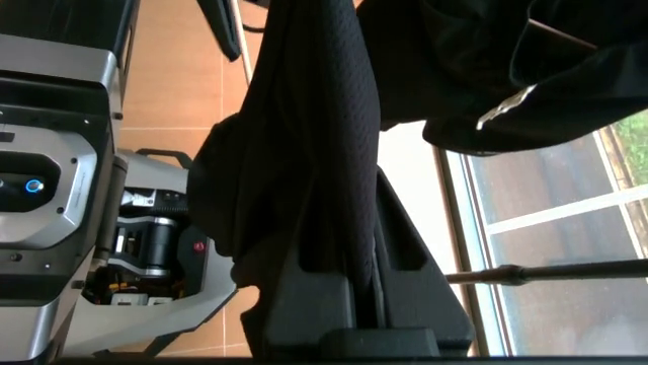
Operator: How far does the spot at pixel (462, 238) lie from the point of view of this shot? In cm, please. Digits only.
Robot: 130.1
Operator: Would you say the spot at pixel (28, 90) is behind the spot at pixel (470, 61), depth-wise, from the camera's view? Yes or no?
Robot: No
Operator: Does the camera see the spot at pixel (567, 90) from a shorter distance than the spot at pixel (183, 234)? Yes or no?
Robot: Yes
